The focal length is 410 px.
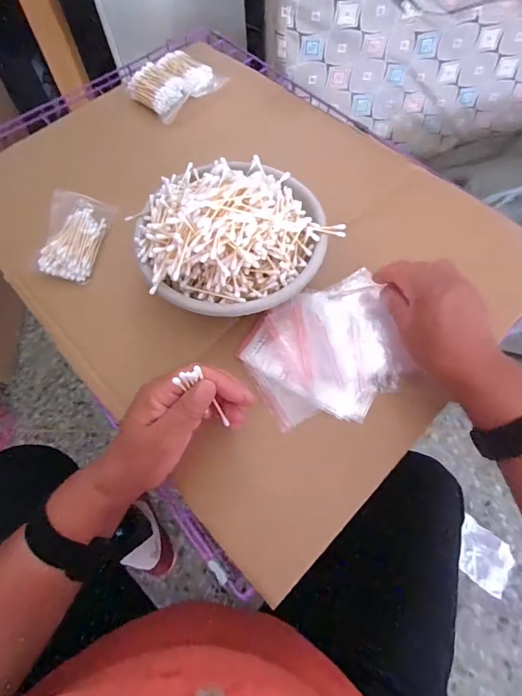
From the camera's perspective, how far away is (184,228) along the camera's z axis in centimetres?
35.2

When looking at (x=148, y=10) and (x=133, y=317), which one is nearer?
(x=133, y=317)

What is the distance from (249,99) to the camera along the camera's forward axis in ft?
1.891

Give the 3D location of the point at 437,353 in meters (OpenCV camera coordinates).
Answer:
(0.145, 0.002, 0.343)

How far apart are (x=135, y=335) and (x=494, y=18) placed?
76.3 centimetres

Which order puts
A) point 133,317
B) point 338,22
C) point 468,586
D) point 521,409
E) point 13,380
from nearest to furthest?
point 521,409 → point 133,317 → point 338,22 → point 468,586 → point 13,380

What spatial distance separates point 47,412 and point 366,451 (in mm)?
881

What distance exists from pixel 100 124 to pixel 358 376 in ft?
1.989

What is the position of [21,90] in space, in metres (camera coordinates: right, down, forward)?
(-0.670, -0.723, 1.053)

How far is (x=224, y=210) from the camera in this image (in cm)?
34.6

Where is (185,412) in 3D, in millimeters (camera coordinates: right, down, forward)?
(-62, 50, 330)

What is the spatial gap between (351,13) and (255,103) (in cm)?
23.0

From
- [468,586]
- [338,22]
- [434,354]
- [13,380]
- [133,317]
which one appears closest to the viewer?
[434,354]

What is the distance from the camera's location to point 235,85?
22.91 inches

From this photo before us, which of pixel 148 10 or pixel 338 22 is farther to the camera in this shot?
pixel 148 10

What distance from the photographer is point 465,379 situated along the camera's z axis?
1.084ft

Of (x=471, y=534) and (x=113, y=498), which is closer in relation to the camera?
(x=113, y=498)

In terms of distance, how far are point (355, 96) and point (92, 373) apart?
689 mm

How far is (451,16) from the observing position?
630 millimetres

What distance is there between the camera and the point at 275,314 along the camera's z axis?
0.416 meters

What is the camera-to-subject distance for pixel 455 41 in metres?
0.664

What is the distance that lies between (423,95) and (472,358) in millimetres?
655

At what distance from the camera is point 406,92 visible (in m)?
0.735
